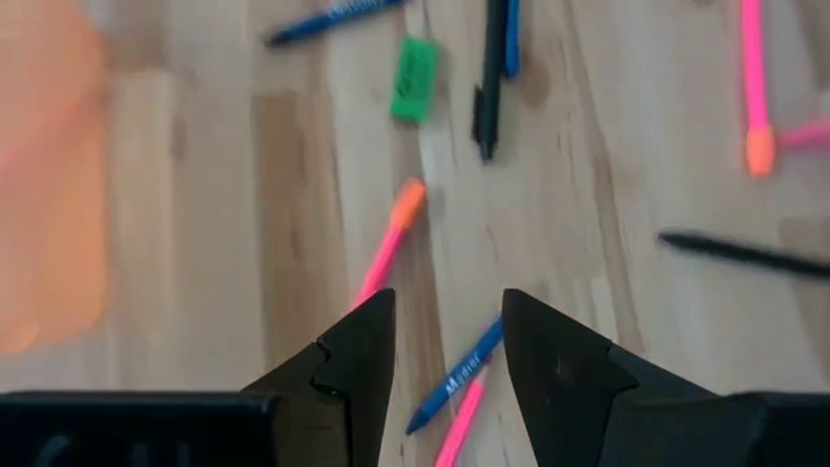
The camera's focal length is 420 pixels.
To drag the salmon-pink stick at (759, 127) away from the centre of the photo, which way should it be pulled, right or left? right
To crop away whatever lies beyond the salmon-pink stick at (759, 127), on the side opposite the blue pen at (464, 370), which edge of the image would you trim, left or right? right
